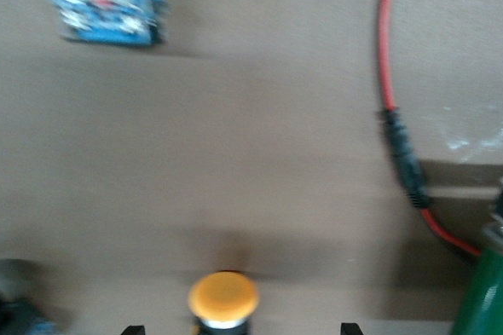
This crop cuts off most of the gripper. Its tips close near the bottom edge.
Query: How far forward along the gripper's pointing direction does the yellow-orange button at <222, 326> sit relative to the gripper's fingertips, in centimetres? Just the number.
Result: 3.0
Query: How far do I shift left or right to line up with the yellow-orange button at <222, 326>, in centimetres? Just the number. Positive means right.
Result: -1.5
